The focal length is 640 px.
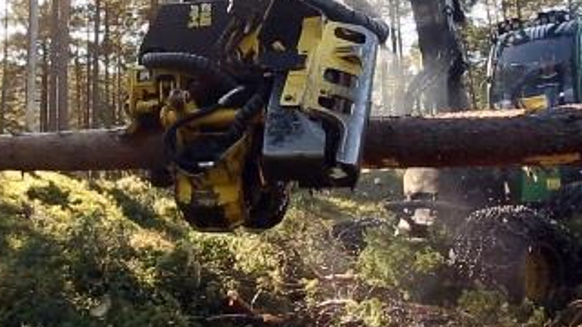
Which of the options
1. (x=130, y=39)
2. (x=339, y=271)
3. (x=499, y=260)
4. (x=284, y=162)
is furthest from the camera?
(x=130, y=39)

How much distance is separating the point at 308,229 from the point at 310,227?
0.87 feet

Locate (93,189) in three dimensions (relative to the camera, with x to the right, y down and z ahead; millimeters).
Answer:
(-4884, 641, 15492)

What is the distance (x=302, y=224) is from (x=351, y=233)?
4.30 ft

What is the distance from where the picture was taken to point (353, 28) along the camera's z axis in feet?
8.51

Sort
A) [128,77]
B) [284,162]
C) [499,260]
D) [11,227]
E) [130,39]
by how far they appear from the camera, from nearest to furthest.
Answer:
[284,162] → [128,77] → [499,260] → [11,227] → [130,39]

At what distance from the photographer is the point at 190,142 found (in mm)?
2599

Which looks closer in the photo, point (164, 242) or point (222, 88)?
point (222, 88)

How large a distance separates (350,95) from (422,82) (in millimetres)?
5246

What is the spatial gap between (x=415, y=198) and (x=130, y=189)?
9.55m

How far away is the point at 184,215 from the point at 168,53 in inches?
26.2

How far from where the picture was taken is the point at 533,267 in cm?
805

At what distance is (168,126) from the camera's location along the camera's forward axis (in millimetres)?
2628

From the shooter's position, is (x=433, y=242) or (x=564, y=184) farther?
(x=564, y=184)

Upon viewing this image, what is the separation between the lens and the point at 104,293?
757cm

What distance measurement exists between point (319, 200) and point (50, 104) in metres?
19.1

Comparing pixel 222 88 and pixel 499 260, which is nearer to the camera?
pixel 222 88

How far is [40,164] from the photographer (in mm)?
3754

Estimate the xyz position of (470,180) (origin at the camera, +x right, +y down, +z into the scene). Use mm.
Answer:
(2329, 203, 8846)

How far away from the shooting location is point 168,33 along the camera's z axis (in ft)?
8.86

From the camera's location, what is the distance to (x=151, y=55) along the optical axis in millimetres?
2595

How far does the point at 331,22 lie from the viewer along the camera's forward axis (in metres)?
2.59

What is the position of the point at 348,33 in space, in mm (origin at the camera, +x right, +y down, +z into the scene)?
(224, -528, 2592)
